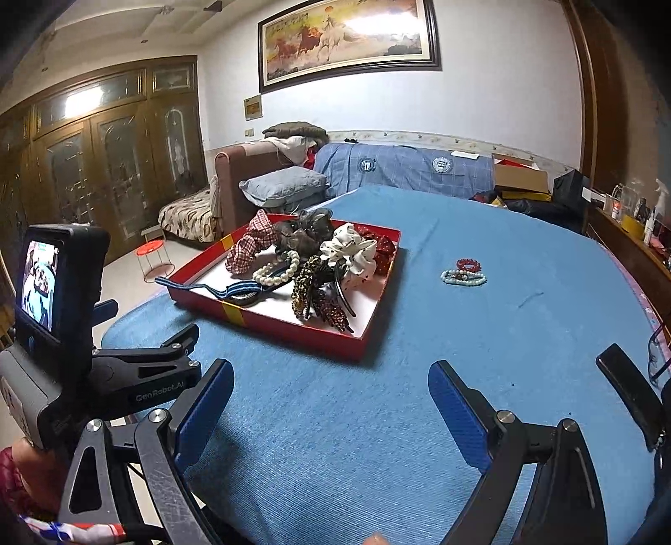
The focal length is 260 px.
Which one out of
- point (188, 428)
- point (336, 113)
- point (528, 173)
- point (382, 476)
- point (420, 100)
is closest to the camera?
point (188, 428)

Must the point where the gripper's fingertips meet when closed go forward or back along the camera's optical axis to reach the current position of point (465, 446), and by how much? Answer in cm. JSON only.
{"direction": "back", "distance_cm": 6.1}

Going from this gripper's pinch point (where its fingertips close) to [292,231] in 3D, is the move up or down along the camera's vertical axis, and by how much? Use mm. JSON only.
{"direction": "up", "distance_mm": 115}

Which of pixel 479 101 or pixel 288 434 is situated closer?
pixel 288 434

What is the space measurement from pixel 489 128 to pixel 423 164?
0.643 meters

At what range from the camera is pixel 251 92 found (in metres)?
2.235

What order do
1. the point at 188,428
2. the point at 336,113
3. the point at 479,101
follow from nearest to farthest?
the point at 188,428, the point at 479,101, the point at 336,113

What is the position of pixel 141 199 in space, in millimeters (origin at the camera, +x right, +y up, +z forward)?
(-2486, 1166, 2536)

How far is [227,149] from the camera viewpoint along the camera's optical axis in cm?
155.0

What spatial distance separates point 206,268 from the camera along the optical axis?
371 millimetres

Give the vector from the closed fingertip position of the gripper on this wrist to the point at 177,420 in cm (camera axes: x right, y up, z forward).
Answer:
(-5.1, -0.6, -6.5)

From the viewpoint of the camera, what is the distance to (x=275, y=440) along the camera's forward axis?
163mm

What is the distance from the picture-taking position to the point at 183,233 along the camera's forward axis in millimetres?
2312

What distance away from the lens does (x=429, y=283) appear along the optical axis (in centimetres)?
32.3

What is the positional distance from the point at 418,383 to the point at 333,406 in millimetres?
74

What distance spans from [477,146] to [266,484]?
2123mm

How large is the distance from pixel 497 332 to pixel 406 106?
2.066 meters

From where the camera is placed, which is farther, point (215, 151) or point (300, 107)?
point (215, 151)

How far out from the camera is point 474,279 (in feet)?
1.064

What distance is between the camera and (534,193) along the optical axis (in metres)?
1.003

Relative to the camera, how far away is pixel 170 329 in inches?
10.39

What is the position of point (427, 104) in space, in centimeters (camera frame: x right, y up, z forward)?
(74.9, 141.9, 149.7)

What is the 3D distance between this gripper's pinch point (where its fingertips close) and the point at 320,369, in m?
0.098

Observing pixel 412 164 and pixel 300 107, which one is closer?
pixel 412 164

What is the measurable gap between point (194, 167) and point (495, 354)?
13.216ft

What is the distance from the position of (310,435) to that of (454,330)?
0.588 ft

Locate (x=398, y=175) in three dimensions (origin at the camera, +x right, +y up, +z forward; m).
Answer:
(0.484, 0.809, 1.664)
